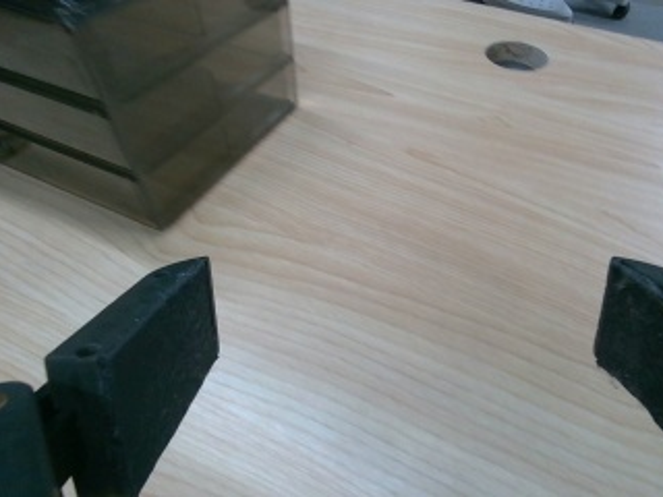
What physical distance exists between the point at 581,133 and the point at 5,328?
1.078 ft

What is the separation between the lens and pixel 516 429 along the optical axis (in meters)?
0.163

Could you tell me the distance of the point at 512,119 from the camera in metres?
0.292

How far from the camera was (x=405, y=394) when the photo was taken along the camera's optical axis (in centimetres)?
17.4

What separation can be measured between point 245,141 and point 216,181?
3.1 centimetres

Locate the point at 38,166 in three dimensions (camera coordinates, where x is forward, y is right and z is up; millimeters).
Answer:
(249, -154, 43)

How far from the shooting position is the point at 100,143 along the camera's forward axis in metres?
0.201

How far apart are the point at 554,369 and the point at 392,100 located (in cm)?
20.7

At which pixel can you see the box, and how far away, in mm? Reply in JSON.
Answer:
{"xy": [139, 85], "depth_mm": 192}

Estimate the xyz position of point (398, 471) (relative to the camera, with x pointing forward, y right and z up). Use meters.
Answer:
(0.156, 0.024, -0.078)

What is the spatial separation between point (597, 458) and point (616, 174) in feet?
0.559

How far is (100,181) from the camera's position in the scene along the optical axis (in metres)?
0.225

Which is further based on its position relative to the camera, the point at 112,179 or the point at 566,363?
the point at 112,179

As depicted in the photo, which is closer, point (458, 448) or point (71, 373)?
point (71, 373)

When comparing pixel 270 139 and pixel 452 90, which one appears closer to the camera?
pixel 270 139

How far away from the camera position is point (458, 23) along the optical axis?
1.270ft

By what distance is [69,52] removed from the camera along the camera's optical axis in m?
0.169

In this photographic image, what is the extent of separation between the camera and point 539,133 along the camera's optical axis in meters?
0.280
